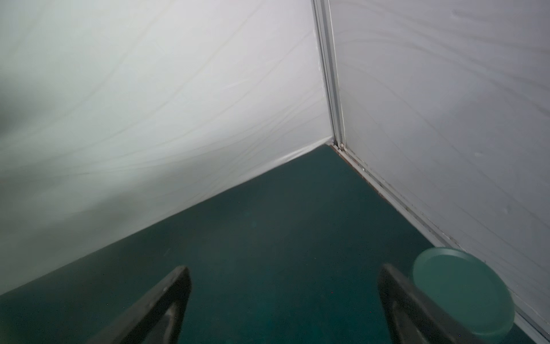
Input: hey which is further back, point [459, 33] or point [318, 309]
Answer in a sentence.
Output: Point [318, 309] is further away.
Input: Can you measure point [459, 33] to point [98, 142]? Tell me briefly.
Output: 0.733 m or so.
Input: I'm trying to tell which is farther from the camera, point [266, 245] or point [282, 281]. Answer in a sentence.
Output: It's point [266, 245].
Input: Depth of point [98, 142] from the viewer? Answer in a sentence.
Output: The depth is 0.489 m.
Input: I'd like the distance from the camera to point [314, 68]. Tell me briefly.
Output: Around 0.537 m.
